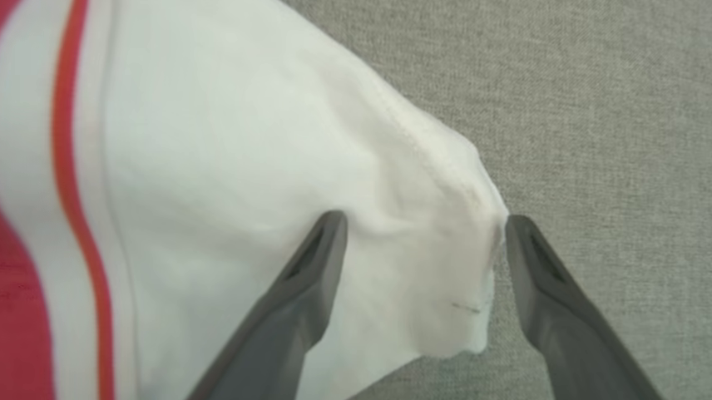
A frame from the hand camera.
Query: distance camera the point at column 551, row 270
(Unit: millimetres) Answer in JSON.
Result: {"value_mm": 82}
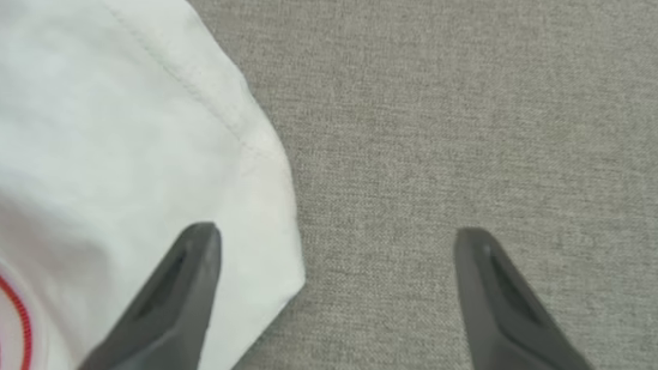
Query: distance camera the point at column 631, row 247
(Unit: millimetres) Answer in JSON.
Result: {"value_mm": 181}
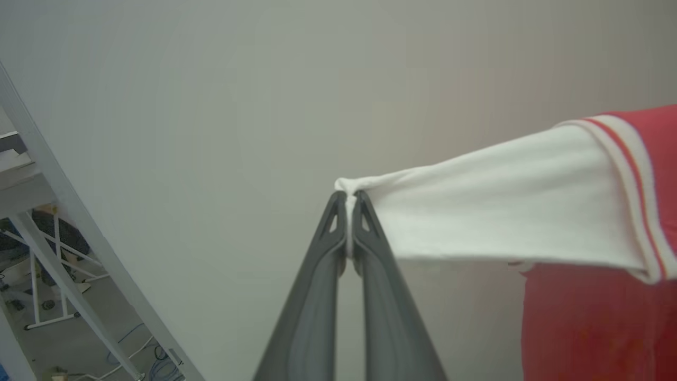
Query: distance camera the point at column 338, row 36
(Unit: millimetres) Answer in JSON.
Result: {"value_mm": 229}
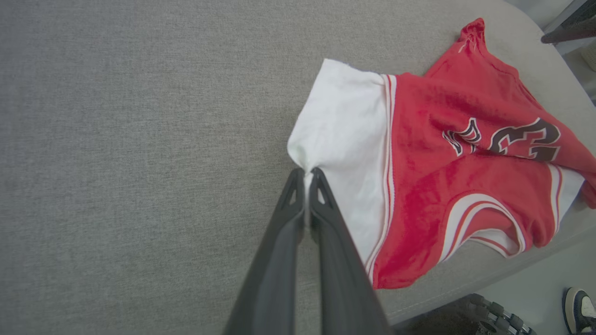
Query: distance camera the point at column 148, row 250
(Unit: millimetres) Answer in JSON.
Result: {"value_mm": 150}
